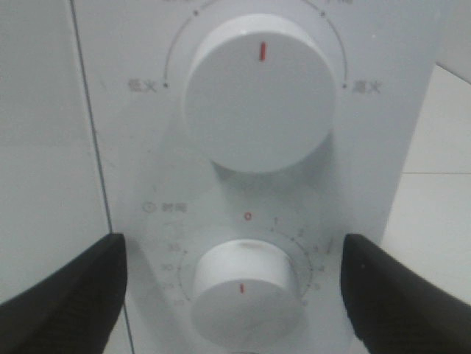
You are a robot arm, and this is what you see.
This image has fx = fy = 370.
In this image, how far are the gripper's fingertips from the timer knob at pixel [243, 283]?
0.3 inches.
